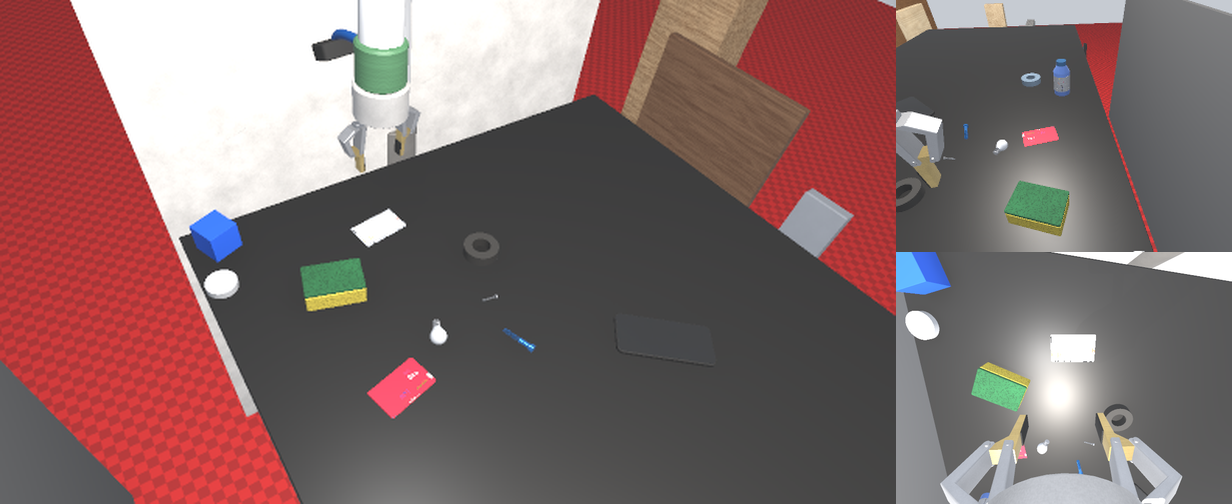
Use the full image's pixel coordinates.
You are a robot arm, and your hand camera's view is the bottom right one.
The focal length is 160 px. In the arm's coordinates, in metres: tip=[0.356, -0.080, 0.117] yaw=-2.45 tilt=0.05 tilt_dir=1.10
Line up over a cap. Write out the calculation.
Cap: at (922, 325)
Where the gripper would land: (1064, 363)
Error right in the image ≈ -0.256 m
Error up in the image ≈ 0.077 m
Image right, in the arm's axes = (cos(yaw), sin(yaw)) = (cos(-2.45), sin(-2.45)) = (-0.770, -0.638)
Image up, in the arm's axes = (-sin(yaw), cos(yaw)) = (0.638, -0.770)
Move = error right × image right + error up × image up = -0.256 × (-0.770, -0.638) + 0.077 × (0.638, -0.770) = (0.246, 0.104) m
Target = tip + move = (0.356, -0.080) + (0.246, 0.104) = (0.602, 0.024) m
Distance to move = √(0.246² + 0.104²) = 0.267 m
Lined up before the move (within 0.02 m)? 0.267 ≥ 0.02, so no
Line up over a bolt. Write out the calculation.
Bolt: at (1079, 467)
Where the gripper would land: (1064, 363)
Error right in the image ≈ 0.037 m
Error up in the image ≈ -0.291 m
Image right, in the arm's axes = (cos(yaw), sin(yaw)) = (cos(-2.45), sin(-2.45)) = (-0.770, -0.638)
Image up, in the arm's axes = (-sin(yaw), cos(yaw)) = (0.638, -0.770)
Move = error right × image right + error up × image up = 0.037 × (-0.770, -0.638) + (-0.291) × (0.638, -0.770) = (-0.214, 0.200) m
Target = tip + move = (0.356, -0.080) + (-0.214, 0.200) = (0.142, 0.120) m
Distance to move = √((-0.214)² + 0.200²) = 0.293 m
Lined up before the move (within 0.02 m)? 0.293 ≥ 0.02, so no
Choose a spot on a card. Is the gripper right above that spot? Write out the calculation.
Card: at (1073, 347)
Where the gripper would land: (1064, 363)
Error right in the image ≈ 0.016 m
Error up in the image ≈ 0.032 m
Image right, in the arm's axes = (cos(yaw), sin(yaw)) = (cos(-2.45), sin(-2.45)) = (-0.770, -0.638)
Image up, in the arm's axes = (-sin(yaw), cos(yaw)) = (0.638, -0.770)
Move = error right × image right + error up × image up = 0.016 × (-0.770, -0.638) + 0.032 × (0.638, -0.770) = (0.008, -0.035) m
Target = tip + move = (0.356, -0.080) + (0.008, -0.035) = (0.364, -0.115) m
Distance to move = √(0.008² + (-0.035)²) = 0.036 m
Lined up (within 0.02 m)? 0.036 ≥ 0.02, so no
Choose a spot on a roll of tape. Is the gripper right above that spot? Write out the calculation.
Roll of tape: at (1121, 422)
Where the gripper would land: (1064, 363)
Error right in the image ≈ 0.129 m
Error up in the image ≈ -0.139 m
Image right, in the arm's axes = (cos(yaw), sin(yaw)) = (cos(-2.45), sin(-2.45)) = (-0.770, -0.638)
Image up, in the arm's axes = (-sin(yaw), cos(yaw)) = (0.638, -0.770)
Move = error right × image right + error up × image up = 0.129 × (-0.770, -0.638) + (-0.139) × (0.638, -0.770) = (-0.188, 0.025) m
Target = tip + move = (0.356, -0.080) + (-0.188, 0.025) = (0.168, -0.055) m
Distance to move = √((-0.188)² + 0.025²) = 0.190 m
Lined up (within 0.02 m)? 0.190 ≥ 0.02, so no
